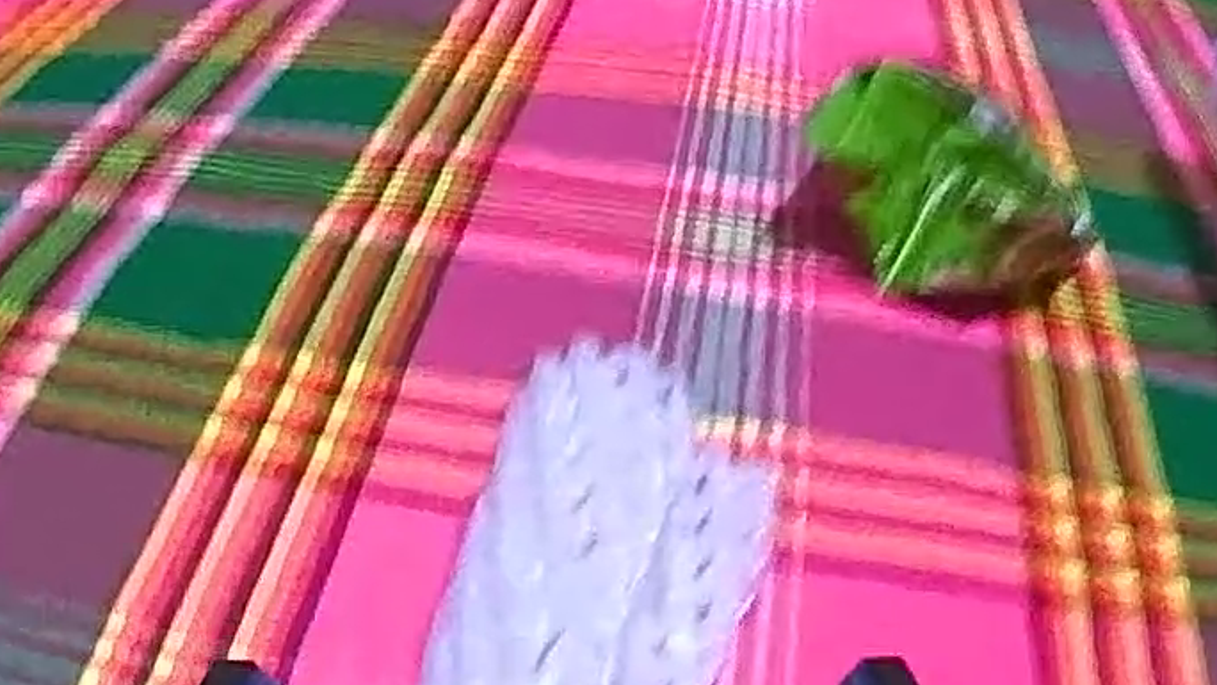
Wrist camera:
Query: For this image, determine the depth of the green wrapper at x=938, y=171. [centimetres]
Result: 20.8 centimetres or so.
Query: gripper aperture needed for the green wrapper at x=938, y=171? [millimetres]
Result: roughly 56 millimetres
